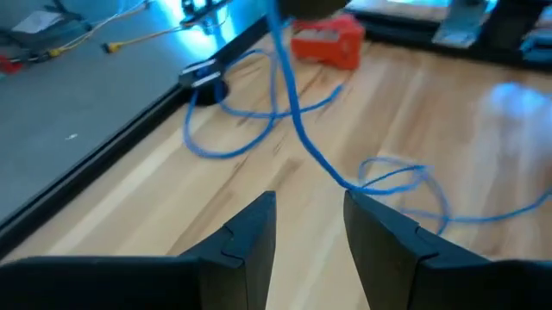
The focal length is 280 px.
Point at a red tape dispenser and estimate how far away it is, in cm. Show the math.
Position in the image: (326, 40)
Edges: (293, 33), (361, 44)
Apparent span = √((361 - 293)² + (44 - 33)²) = 69 px
True span ≈ 10.2 cm
Distance = focal length × true span / apparent span = 280 × 10.2 / 69 = 41.4 cm
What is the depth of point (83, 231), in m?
0.283
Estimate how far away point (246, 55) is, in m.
0.473
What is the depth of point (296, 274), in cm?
23.9
